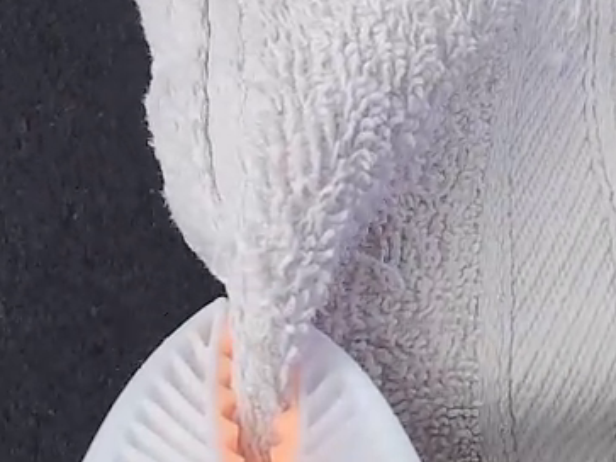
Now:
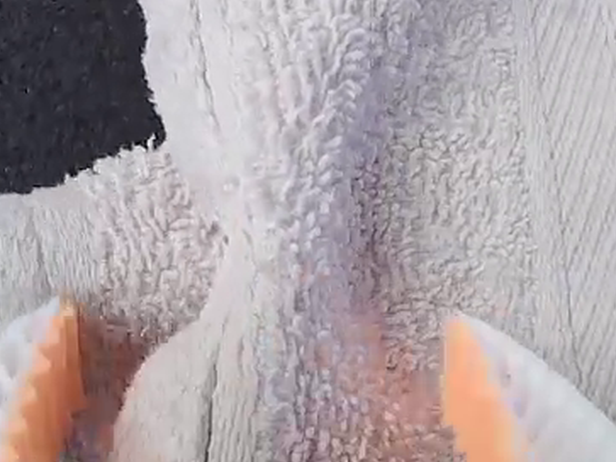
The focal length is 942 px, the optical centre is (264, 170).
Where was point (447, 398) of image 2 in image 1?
out of view
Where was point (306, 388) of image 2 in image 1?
out of view
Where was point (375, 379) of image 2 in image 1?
out of view
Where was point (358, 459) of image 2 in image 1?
out of view
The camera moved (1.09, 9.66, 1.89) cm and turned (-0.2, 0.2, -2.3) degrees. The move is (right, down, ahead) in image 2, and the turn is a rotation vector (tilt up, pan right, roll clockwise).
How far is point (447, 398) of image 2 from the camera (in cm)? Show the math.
In image 1: out of view, so can't triangulate
Depth by eye ≈ 12.0 cm
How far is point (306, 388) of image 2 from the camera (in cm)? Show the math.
In image 1: out of view, so can't triangulate
Depth by eye ≈ 11.5 cm
